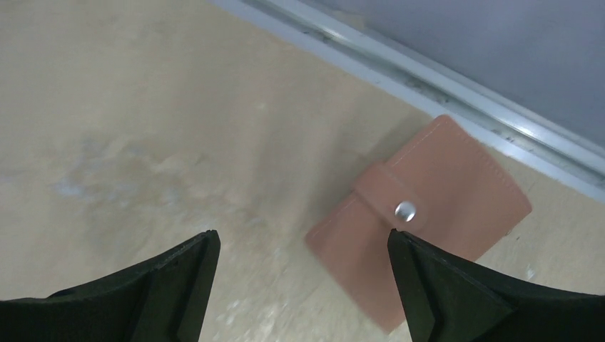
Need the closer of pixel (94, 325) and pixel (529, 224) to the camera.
Pixel (94, 325)

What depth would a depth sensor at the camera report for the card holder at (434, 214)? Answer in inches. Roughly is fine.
Around 7 inches

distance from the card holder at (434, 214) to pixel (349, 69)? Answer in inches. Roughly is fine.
Around 4 inches

